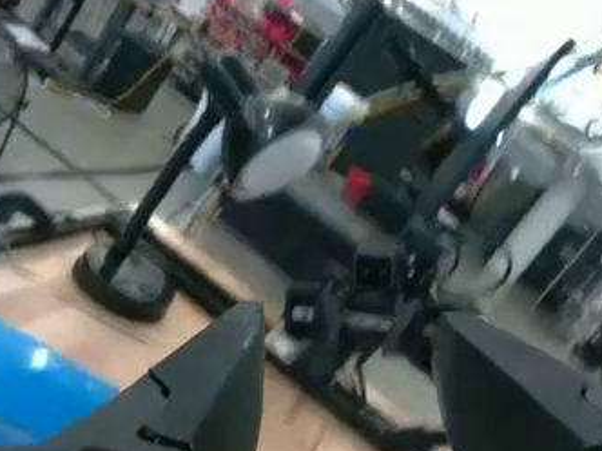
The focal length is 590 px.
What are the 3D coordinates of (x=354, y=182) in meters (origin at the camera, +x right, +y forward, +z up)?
(0.137, 1.528, 0.113)

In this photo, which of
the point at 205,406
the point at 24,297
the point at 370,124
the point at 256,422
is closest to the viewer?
the point at 205,406

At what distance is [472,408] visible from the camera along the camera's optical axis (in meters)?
0.085

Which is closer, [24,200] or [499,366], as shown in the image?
[499,366]

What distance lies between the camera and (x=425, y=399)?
3.245 ft

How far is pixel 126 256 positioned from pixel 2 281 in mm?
159

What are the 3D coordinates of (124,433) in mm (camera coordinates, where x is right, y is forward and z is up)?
(-18, 60, -21)

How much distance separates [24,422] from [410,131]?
4.184ft

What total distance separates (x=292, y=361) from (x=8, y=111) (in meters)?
2.344

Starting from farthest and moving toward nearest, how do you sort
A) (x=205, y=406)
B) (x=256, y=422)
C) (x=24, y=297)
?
1. (x=24, y=297)
2. (x=256, y=422)
3. (x=205, y=406)

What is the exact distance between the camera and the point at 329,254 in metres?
1.192

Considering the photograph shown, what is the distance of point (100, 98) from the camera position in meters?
4.351

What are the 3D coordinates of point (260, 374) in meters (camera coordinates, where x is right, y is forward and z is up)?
(-0.006, 0.090, -0.023)

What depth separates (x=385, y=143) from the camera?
1550mm

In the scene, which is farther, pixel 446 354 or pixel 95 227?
pixel 95 227

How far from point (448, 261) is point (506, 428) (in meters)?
0.651

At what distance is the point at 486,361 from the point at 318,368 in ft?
2.426

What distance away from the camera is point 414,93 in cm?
129.4

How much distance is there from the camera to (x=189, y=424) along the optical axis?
6.2 centimetres

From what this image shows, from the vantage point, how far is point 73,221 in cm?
74.9

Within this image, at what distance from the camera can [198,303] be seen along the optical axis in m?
0.811

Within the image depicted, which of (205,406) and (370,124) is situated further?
(370,124)
